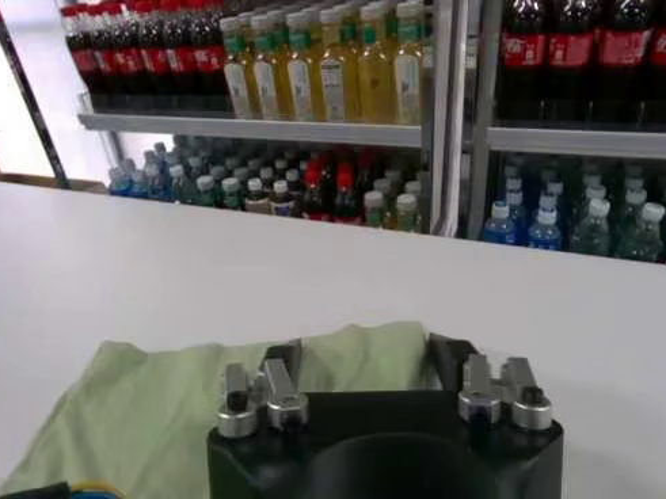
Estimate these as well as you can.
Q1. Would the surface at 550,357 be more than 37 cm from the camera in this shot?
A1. No

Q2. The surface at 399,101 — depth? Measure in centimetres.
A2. 80.5 cm

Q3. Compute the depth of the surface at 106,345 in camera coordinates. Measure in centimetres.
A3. 25.0 cm

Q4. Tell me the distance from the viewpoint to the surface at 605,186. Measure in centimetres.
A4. 84.4 cm

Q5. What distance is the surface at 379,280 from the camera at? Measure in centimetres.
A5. 28.0 cm

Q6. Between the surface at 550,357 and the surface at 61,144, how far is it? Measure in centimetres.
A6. 253.5 cm

